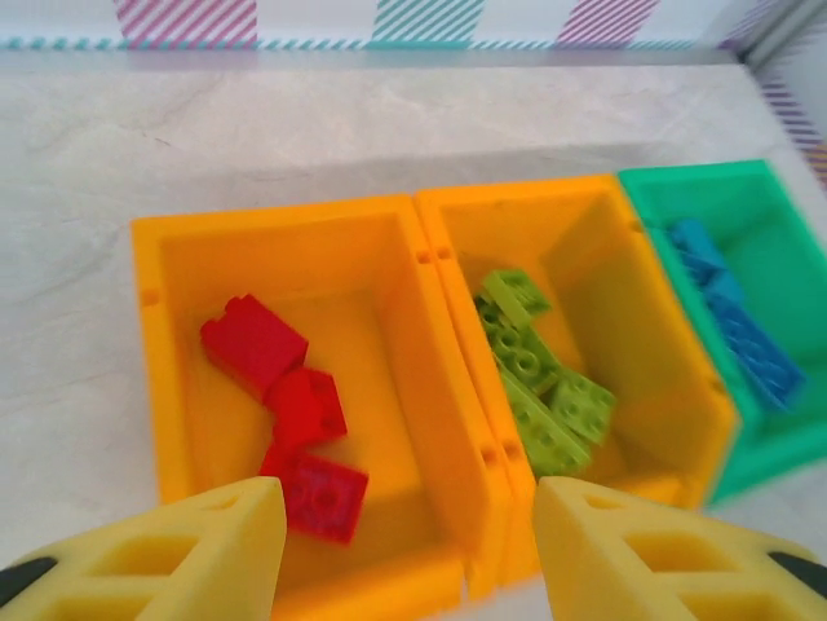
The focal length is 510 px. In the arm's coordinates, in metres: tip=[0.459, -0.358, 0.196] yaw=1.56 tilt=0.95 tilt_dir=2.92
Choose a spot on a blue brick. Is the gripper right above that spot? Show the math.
Blue brick: pixel (777, 378)
Going straight down, the gripper lands at: (316, 541)
Error right in the picture: about 0.252 m
Error up in the picture: about 0.084 m
Picture right, in the arm's axes = (cos(yaw), sin(yaw)) = (cos(1.56), sin(1.56)) = (0.011, 1.000)
Picture up, in the arm's axes = (-sin(yaw), cos(yaw)) = (-1.000, 0.011)
Move = error right * picture right + error up * picture up = 0.252 * (0.011, 1.000) + 0.084 * (-1.000, 0.011) = (-0.081, 0.253) m
Target = tip + move = (0.459, -0.358) + (-0.081, 0.253) = (0.378, -0.105) m
Length of the move = sqrt((-0.081)^2 + 0.253^2) = 0.266 m
Lined up (within 0.02 m)? 0.266 >= 0.02, so no
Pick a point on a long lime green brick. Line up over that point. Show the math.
Long lime green brick: pixel (509, 287)
Going straight down, the gripper lands at: (316, 541)
Error right in the picture: about 0.095 m
Error up in the picture: about 0.127 m
Picture right, in the arm's axes = (cos(yaw), sin(yaw)) = (cos(1.56), sin(1.56)) = (0.011, 1.000)
Picture up, in the arm's axes = (-sin(yaw), cos(yaw)) = (-1.000, 0.011)
Move = error right * picture right + error up * picture up = 0.095 * (0.011, 1.000) + 0.127 * (-1.000, 0.011) = (-0.126, 0.096) m
Target = tip + move = (0.459, -0.358) + (-0.126, 0.096) = (0.333, -0.262) m
Length of the move = sqrt((-0.126)^2 + 0.096^2) = 0.158 m
Lined up before moving (within 0.02 m)? 0.158 >= 0.02, so no
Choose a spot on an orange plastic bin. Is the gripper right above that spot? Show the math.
Orange plastic bin: pixel (615, 326)
Going straight down, the gripper lands at: (316, 541)
Error right in the picture: about 0.156 m
Error up in the picture: about 0.109 m
Picture right, in the arm's axes = (cos(yaw), sin(yaw)) = (cos(1.56), sin(1.56)) = (0.011, 1.000)
Picture up, in the arm's axes = (-sin(yaw), cos(yaw)) = (-1.000, 0.011)
Move = error right * picture right + error up * picture up = 0.156 * (0.011, 1.000) + 0.109 * (-1.000, 0.011) = (-0.107, 0.157) m
Target = tip + move = (0.459, -0.358) + (-0.107, 0.157) = (0.352, -0.201) m
Length of the move = sqrt((-0.107)^2 + 0.157^2) = 0.190 m
Lined up (within 0.02 m)? 0.190 >= 0.02, so no
